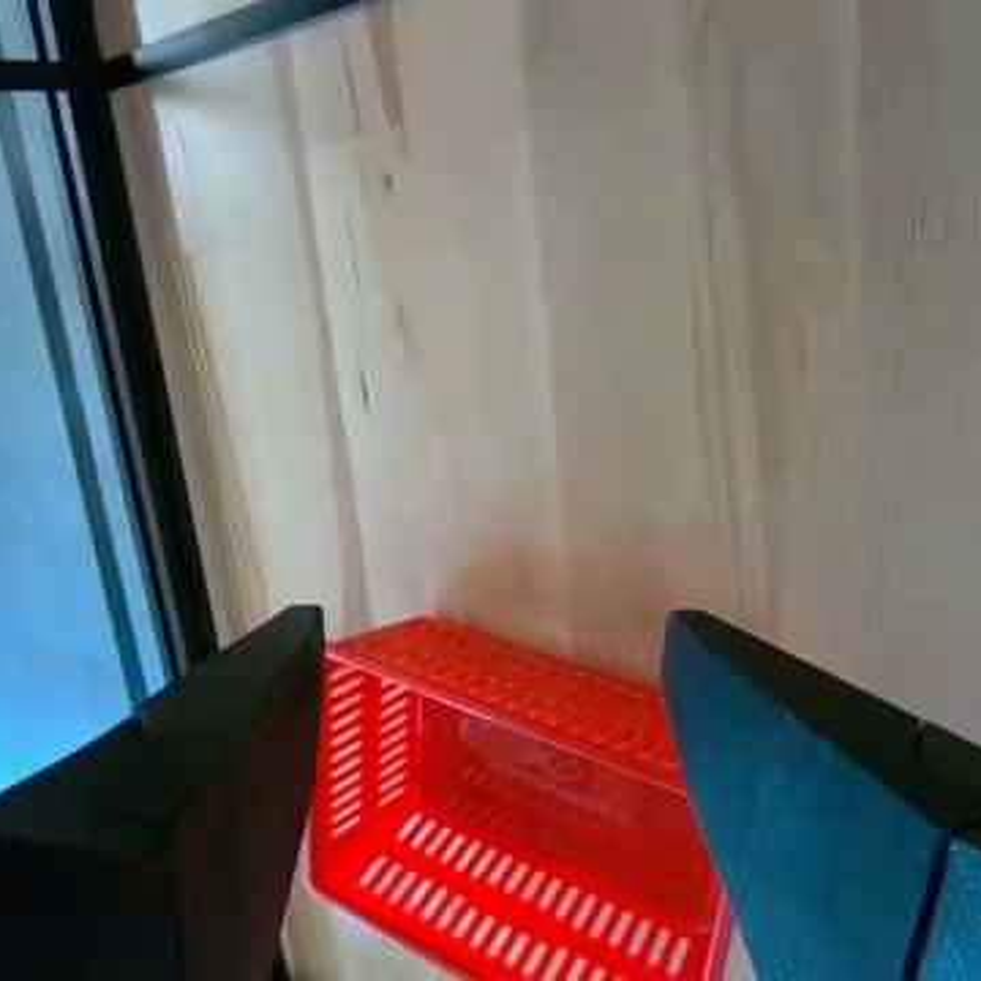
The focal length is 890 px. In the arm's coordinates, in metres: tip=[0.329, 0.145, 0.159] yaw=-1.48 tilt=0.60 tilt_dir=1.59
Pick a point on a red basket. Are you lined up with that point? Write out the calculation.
Red basket: at (508, 846)
Going straight down, the gripper lands at: (821, 409)
Gap right in the picture: about -0.093 m
Gap up in the picture: about -0.185 m
Picture right, in the arm's axes = (cos(yaw), sin(yaw)) = (cos(-1.48), sin(-1.48)) = (0.091, -0.996)
Picture up, in the arm's axes = (-sin(yaw), cos(yaw)) = (0.996, 0.091)
Move = gap right * picture right + gap up * picture up = -0.093 * (0.091, -0.996) + (-0.185) * (0.996, 0.091) = (-0.193, 0.076) m
New position = tip + move = (0.329, 0.145) + (-0.193, 0.076) = (0.136, 0.221) m
Distance to move = sqrt((-0.193)^2 + 0.076^2) = 0.207 m
Lined up (within 0.02 m)? 0.207 >= 0.02, so no
